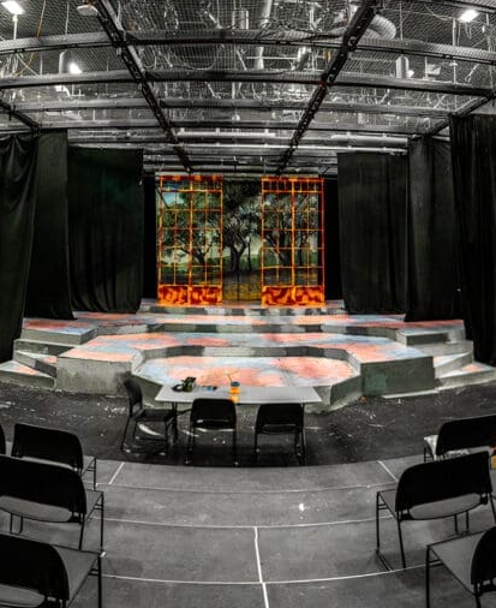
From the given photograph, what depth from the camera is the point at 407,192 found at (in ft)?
36.2

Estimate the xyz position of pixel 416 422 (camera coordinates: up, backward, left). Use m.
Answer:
(-1.39, -5.93, -2.01)

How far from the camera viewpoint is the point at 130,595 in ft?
8.85

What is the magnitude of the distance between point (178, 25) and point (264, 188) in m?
7.46

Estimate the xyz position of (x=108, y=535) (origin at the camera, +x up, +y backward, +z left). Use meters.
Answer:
(-1.52, -3.35, 0.92)

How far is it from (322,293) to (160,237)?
15.8 feet

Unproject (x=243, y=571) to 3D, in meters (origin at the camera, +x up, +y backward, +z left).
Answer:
(-1.54, -2.97, 0.03)

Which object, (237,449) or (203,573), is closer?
(203,573)

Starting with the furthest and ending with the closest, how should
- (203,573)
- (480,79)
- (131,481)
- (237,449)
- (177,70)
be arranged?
(480,79), (177,70), (237,449), (131,481), (203,573)

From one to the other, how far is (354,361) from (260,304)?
686 cm

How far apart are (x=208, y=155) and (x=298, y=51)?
18.3 feet

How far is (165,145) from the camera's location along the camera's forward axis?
1155cm

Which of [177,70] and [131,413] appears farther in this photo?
[177,70]

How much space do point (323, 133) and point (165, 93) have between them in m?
4.03

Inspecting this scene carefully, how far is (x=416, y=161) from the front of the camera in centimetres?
1077

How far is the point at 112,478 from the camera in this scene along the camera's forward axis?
430 centimetres

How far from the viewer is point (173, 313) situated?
12.5 m

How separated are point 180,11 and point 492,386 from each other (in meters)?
7.10

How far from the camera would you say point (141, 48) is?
22.0 ft

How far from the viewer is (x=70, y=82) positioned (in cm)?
710

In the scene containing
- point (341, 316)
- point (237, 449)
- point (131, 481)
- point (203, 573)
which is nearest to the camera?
point (203, 573)

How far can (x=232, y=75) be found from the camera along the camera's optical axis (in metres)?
6.62

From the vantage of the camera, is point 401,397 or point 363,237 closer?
point 401,397
